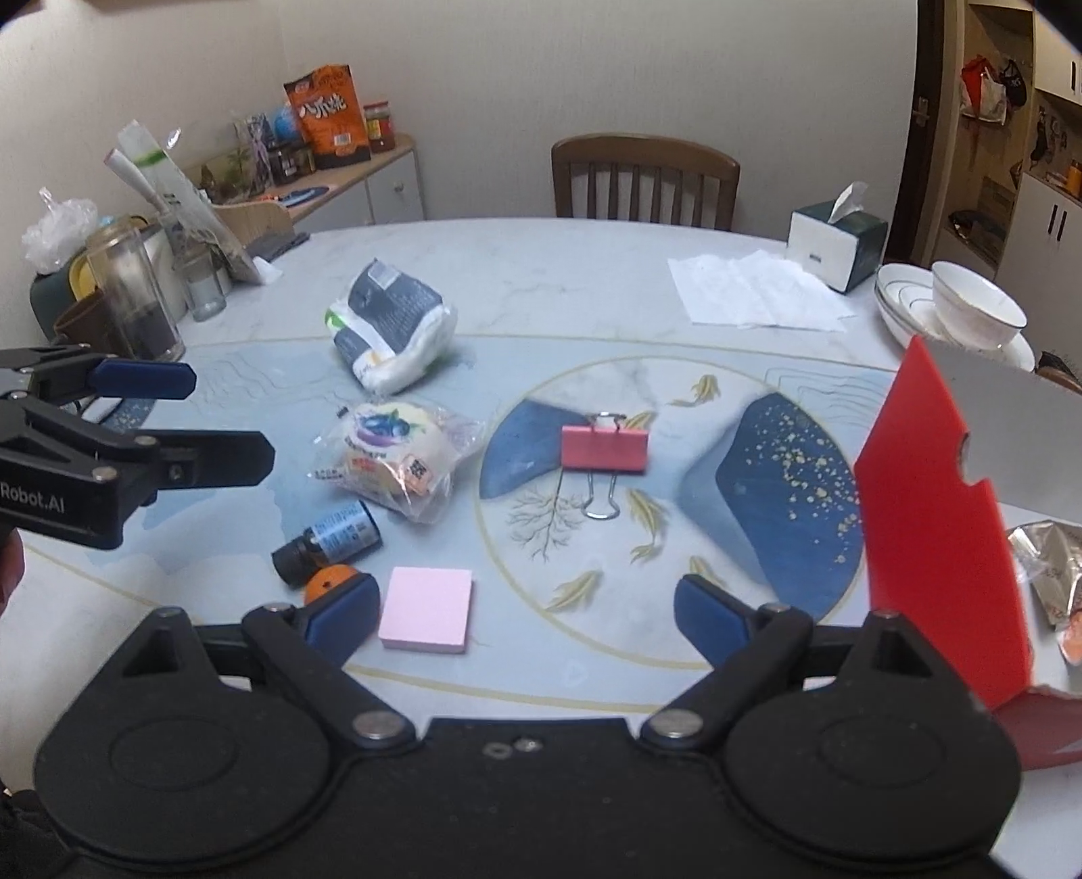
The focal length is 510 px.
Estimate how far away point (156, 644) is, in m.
0.07
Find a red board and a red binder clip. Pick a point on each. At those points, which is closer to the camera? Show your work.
Red board: pixel (937, 550), depth ~ 16.6 cm
Red binder clip: pixel (617, 449), depth ~ 29.2 cm
Compare the depths: 16.6 < 29.2
Closer: red board
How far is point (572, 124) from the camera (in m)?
1.02
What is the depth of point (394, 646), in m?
0.23
